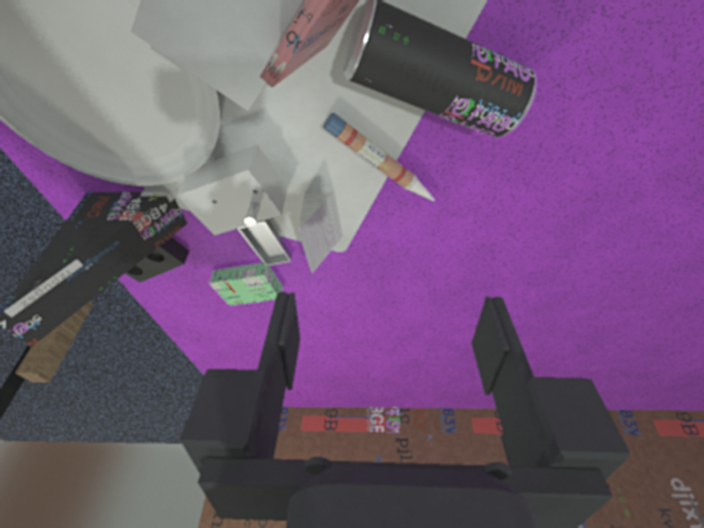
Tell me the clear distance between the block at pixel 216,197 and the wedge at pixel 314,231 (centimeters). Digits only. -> 1.8
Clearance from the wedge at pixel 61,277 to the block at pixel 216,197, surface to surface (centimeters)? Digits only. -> 3.7
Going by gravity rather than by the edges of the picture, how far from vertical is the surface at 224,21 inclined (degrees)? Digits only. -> 90
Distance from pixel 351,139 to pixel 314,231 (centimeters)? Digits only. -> 10.5
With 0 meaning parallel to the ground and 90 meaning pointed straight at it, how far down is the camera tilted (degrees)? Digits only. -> 40
